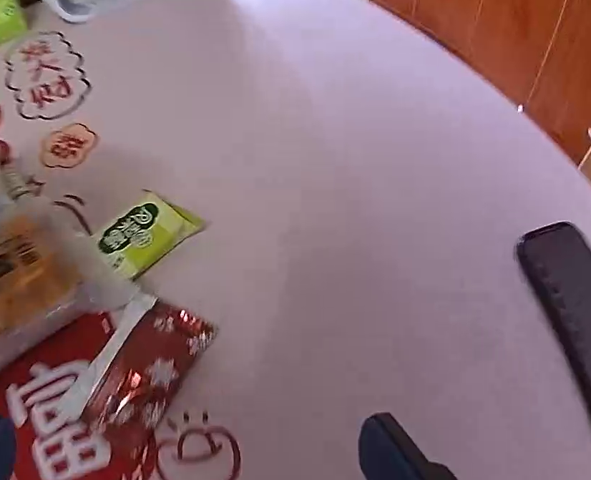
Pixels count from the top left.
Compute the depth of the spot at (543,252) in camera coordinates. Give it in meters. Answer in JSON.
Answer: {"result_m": 0.280}
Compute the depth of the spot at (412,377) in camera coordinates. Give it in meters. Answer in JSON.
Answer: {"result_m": 0.232}
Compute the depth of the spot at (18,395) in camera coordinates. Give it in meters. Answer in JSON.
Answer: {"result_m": 0.199}
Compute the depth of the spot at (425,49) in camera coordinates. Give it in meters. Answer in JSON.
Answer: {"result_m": 0.449}
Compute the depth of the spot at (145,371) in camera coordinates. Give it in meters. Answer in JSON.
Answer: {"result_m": 0.209}
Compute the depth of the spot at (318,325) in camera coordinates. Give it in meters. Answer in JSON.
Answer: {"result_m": 0.245}
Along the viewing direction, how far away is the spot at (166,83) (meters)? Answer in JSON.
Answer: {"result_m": 0.374}
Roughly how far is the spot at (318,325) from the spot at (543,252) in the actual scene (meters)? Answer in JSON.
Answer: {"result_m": 0.176}
